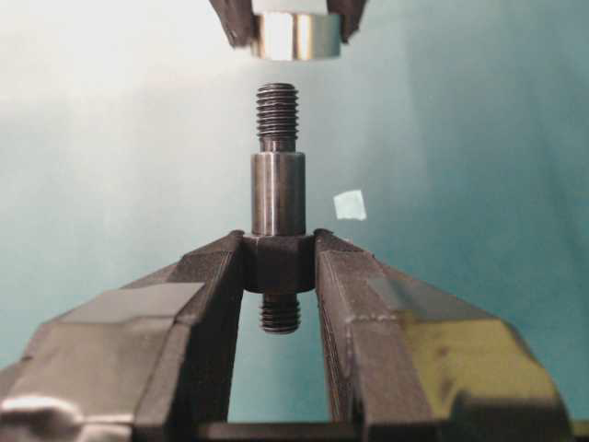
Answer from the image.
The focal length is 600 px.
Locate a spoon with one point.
I don't see a spoon.
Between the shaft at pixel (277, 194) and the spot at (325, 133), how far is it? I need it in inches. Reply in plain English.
Going straight from the spot at (325, 133) to the shaft at pixel (277, 194) covers 4.5 inches.
